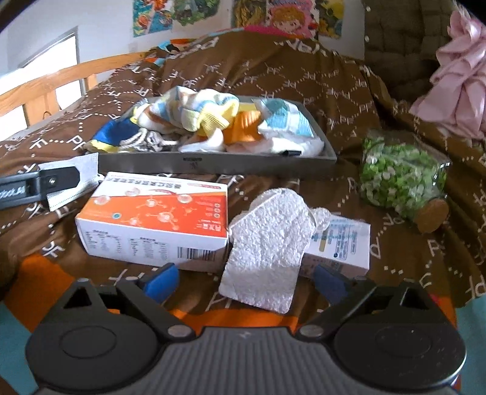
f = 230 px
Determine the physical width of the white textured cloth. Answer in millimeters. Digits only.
60
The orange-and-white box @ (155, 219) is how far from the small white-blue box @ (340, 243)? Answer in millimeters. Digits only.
147
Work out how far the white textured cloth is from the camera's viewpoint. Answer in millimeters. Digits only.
160
